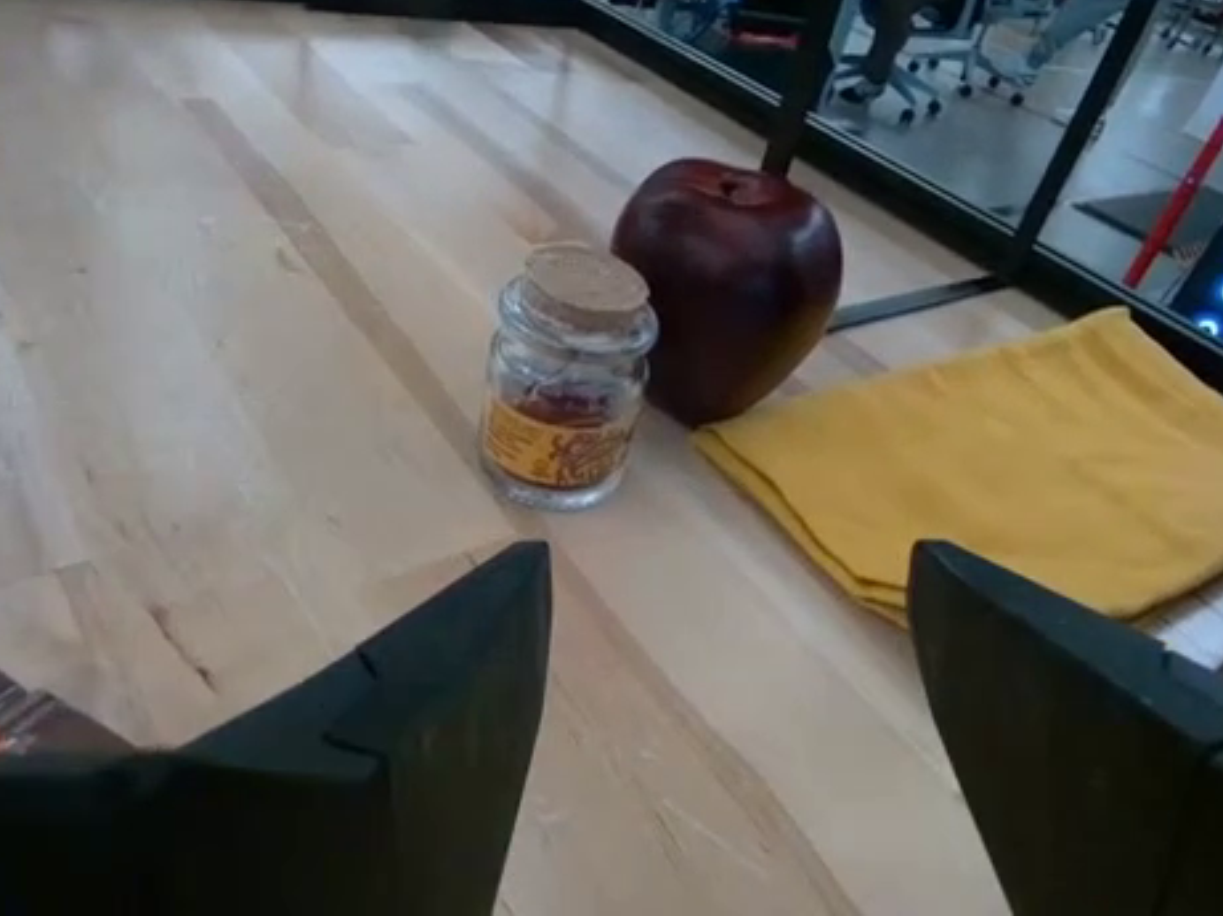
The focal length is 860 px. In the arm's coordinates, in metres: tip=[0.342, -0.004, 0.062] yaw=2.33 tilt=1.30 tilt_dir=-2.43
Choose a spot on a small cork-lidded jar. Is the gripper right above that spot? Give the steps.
Small cork-lidded jar: at (577, 322)
Going straight down, the gripper lands at: (640, 881)
Error right in the image ≈ -0.027 m
Error up in the image ≈ 0.102 m
Image right, in the arm's axes = (cos(yaw), sin(yaw)) = (cos(2.33), sin(2.33)) = (-0.688, 0.725)
Image up, in the arm's axes = (-sin(yaw), cos(yaw)) = (-0.725, -0.688)
Move = error right * image right + error up * image up = -0.027 * (-0.688, 0.725) + 0.102 * (-0.725, -0.688) = (-0.055, -0.090) m
New position = tip + move = (0.342, -0.004) + (-0.055, -0.090) = (0.287, -0.094) m
Distance to move = sqrt((-0.055)^2 + (-0.090)^2) = 0.105 m
Lined up (within 0.02 m)? 0.105 >= 0.02, so no
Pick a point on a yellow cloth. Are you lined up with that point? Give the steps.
Yellow cloth: at (1049, 450)
Going straight down, the gripper lands at: (640, 881)
Error right in the image ≈ 0.139 m
Error up in the image ≈ 0.160 m
Image right, in the arm's axes = (cos(yaw), sin(yaw)) = (cos(2.33), sin(2.33)) = (-0.688, 0.725)
Image up, in the arm's axes = (-sin(yaw), cos(yaw)) = (-0.725, -0.688)
Move = error right * image right + error up * image up = 0.139 * (-0.688, 0.725) + 0.160 * (-0.725, -0.688) = (-0.212, -0.009) m
New position = tip + move = (0.342, -0.004) + (-0.212, -0.009) = (0.130, -0.013) m
Distance to move = sqrt((-0.212)^2 + (-0.009)^2) = 0.212 m
Lined up (within 0.02 m)? 0.212 >= 0.02, so no
